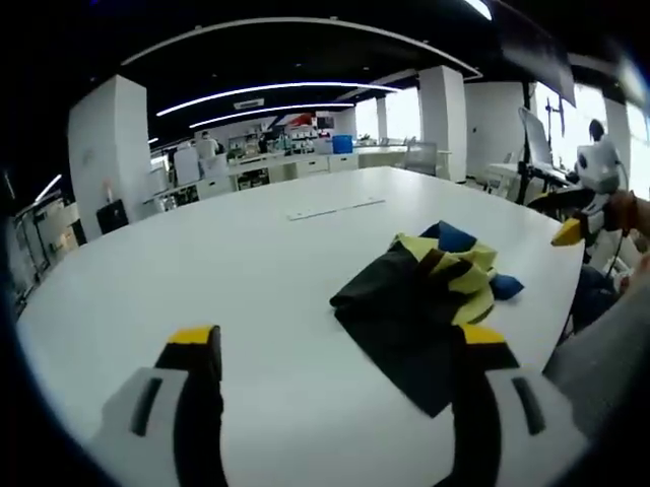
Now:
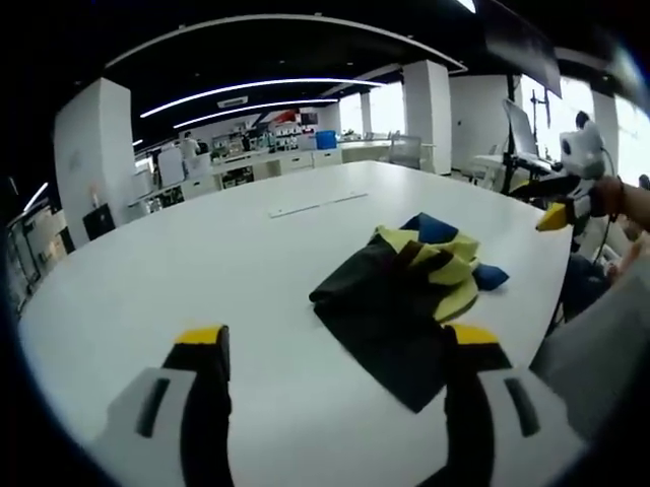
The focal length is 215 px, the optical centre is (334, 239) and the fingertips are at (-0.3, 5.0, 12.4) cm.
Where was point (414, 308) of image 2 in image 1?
[433, 315]
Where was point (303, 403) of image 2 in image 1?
[320, 405]
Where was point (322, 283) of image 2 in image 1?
[343, 288]
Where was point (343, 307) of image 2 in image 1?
[364, 313]
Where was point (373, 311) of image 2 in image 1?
[393, 318]
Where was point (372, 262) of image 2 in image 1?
[392, 268]
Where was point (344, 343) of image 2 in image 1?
[364, 348]
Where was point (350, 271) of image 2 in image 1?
[371, 277]
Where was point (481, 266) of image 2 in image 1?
[498, 276]
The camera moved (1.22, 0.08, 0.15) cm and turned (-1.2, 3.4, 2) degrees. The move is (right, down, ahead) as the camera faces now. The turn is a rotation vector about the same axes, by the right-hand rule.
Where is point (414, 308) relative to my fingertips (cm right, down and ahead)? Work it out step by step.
In image 1: (433, 315)
Lens distortion: too large to triangulate
Estimated depth ~ 22.4 cm
Right of the camera ~ 9.1 cm
Down from the camera ~ 7.9 cm
Offset = (right, down, depth) - fingertips = (9.1, 7.9, 22.4) - (-0.3, 5.0, 12.4) = (9.4, 2.9, 10.0) cm
Would closing now pinch that exact spot? no
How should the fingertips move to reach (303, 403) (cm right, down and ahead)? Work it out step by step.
In image 1: (320, 405)
Lens distortion: too large to triangulate
Estimated depth ~ 14.6 cm
Right of the camera ~ -2.7 cm
Down from the camera ~ 14.4 cm
Offset = (right, down, depth) - fingertips = (-2.7, 14.4, 14.6) - (-0.3, 5.0, 12.4) = (-2.4, 9.4, 2.2) cm
Would closing now pinch that exact spot? no
